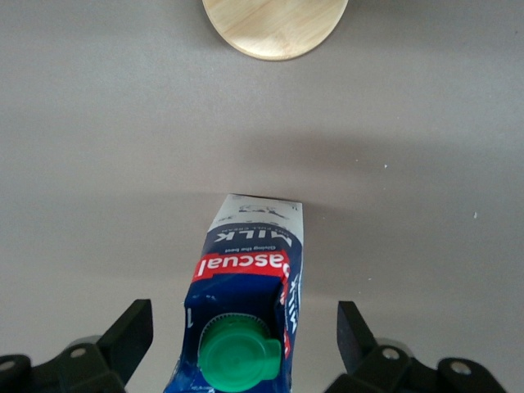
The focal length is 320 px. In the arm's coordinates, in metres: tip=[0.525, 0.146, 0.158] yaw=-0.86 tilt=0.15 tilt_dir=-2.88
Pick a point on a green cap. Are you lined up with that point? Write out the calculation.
Green cap: pixel (239, 356)
Going straight down, the gripper lands at: (244, 319)
Error right in the image ≈ 0.003 m
Error up in the image ≈ 0.004 m
Image right, in the arm's axes = (cos(yaw), sin(yaw)) = (cos(-0.86), sin(-0.86)) = (0.652, -0.758)
Image up, in the arm's axes = (-sin(yaw), cos(yaw)) = (0.758, 0.652)
Move = error right * image right + error up * image up = 0.003 * (0.652, -0.758) + 0.004 * (0.758, 0.652) = (0.005, 0.000) m
Goal = tip + move = (0.525, 0.146) + (0.005, 0.000) = (0.530, 0.146) m
Length of the move = sqrt(0.005^2 + 0.000^2) = 0.005 m
Lined up (within 0.02 m)? 0.005 < 0.02, so yes
